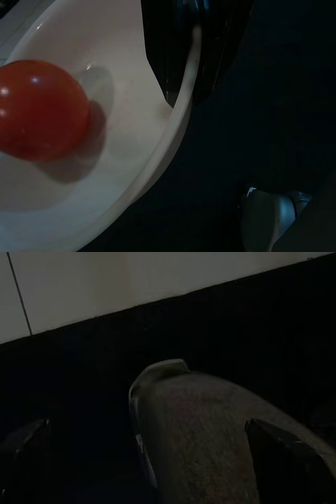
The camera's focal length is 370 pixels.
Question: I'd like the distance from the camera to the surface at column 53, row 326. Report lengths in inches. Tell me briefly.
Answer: I'd say 19.6 inches.

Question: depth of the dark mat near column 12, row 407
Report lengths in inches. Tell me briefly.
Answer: 20.0 inches.

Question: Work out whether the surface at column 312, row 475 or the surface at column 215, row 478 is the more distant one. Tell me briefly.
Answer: That would be the surface at column 215, row 478.

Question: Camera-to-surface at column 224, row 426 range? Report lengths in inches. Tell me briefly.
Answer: Roughly 5.5 inches from the viewpoint.

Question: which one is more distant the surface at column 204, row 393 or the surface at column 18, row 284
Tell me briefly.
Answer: Farther: the surface at column 18, row 284

